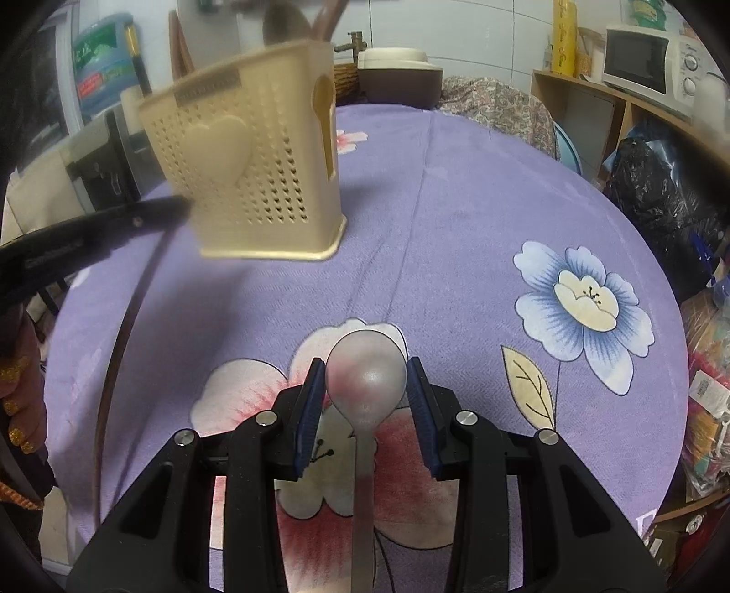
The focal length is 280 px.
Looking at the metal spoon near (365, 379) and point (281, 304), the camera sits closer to the metal spoon near (365, 379).
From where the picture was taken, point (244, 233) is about 20.3 centimeters away.
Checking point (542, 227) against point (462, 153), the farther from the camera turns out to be point (462, 153).
